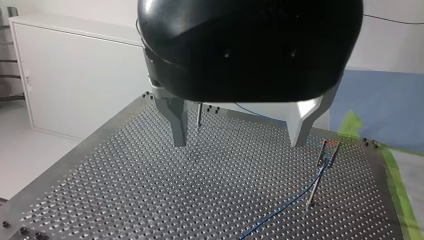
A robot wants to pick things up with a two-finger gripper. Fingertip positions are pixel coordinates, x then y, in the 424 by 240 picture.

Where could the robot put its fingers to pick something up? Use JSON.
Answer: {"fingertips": [[317, 147], [338, 166]]}

